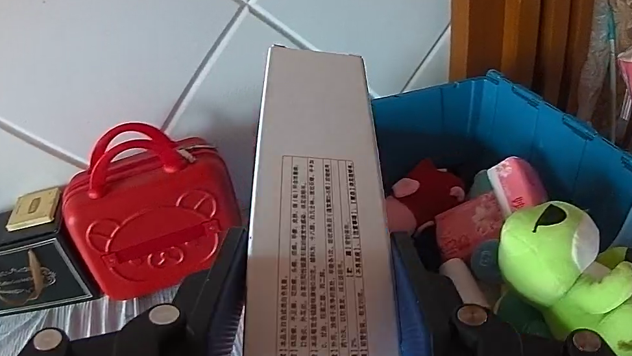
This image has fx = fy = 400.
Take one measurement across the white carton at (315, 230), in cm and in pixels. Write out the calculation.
Physical size ≈ 3.5 cm
Edge pixels: (250, 229), (387, 233)
Apparent size = √((387 - 250)² + (233 - 229)²) = 137 px
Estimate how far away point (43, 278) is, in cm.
58.0
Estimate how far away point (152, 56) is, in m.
0.655
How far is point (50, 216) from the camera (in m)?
0.585
